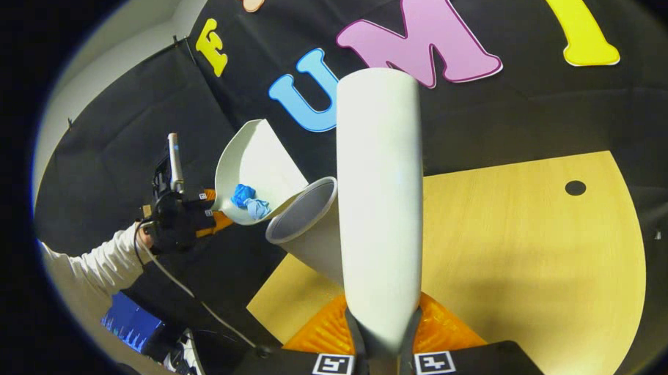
Please verify whether the lens is less than 20 cm from the broom near [379, 204]. (yes/no)
Yes
Estimate the camera's range to pixel [363, 173]. No need to be exact.
9 cm
Please tell me the depth of pixel [361, 145] as seen from the camera. No need to be exact.
9 cm
Estimate the distance that separates pixel [373, 227] and the broom near [379, 204]. No need to be exact.
1 cm
the depth at pixel [420, 231]? No need to be exact.
9 cm
Based on this photo, what's the distance between pixel [420, 231] and pixel [377, 326]? No need to be exact.
6 cm
Guess how far pixel [377, 326] is from the lens. No need to be exact.
9 cm
